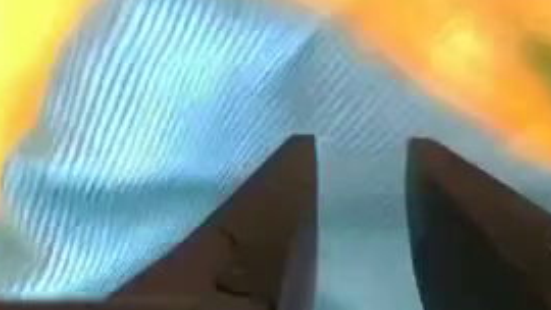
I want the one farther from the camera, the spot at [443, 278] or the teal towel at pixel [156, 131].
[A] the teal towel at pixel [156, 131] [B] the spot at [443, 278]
[A] the teal towel at pixel [156, 131]
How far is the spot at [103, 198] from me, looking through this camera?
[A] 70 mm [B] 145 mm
[B] 145 mm
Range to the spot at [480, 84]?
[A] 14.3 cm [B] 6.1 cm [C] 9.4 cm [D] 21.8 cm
[A] 14.3 cm
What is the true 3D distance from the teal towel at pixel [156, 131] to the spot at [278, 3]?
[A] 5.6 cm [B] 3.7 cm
[B] 3.7 cm
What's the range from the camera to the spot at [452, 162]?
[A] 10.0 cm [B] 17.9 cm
[A] 10.0 cm
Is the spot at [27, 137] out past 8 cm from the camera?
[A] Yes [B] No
[A] Yes
